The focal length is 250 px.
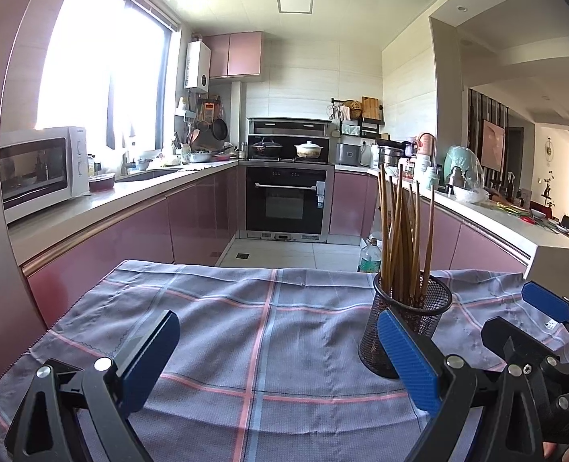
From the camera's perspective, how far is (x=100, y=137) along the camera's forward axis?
3.836 ft

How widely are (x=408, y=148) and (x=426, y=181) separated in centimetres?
57.7

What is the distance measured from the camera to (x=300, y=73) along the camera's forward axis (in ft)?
7.888

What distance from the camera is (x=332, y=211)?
92.84 inches

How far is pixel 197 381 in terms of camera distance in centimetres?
20.2

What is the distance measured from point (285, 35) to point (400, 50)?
1.247 m

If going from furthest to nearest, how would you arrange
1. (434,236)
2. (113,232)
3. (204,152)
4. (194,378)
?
(204,152), (434,236), (113,232), (194,378)

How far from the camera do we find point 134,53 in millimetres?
1262

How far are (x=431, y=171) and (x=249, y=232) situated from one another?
1751 mm

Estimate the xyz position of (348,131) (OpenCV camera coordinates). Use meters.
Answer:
(0.717, -1.115, 2.547)

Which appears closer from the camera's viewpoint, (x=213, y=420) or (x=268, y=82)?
(x=213, y=420)

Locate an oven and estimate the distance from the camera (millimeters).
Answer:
(286, 200), 2351 millimeters

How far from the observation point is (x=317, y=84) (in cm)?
244.4

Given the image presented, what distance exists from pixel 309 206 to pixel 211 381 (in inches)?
86.94

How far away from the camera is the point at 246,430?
158 millimetres

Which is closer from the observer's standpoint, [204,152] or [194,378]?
[194,378]

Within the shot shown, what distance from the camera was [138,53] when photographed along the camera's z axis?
130.9cm

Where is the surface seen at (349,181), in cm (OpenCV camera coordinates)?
(60.9, -46.4, 224.0)
